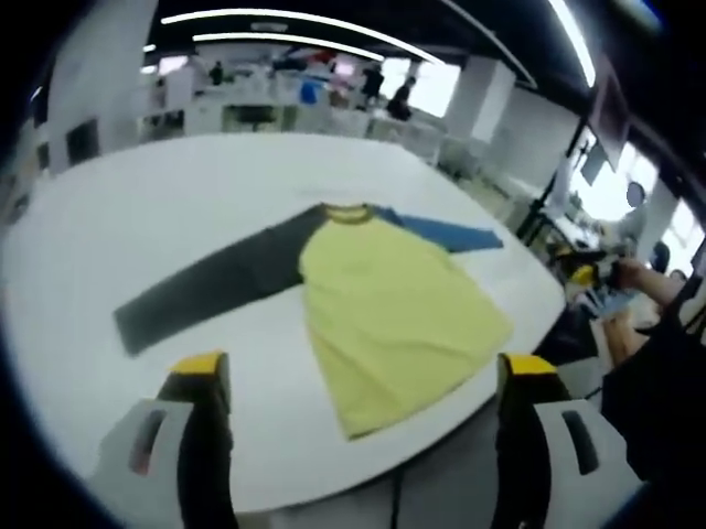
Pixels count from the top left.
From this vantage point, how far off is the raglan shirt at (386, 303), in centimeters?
36.7

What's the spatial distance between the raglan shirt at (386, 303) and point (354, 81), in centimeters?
574.7

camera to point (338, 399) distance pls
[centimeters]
23.8

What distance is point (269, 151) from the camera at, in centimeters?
72.6

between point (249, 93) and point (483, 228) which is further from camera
point (249, 93)

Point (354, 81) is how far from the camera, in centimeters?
431.5

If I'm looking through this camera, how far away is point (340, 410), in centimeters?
22.8

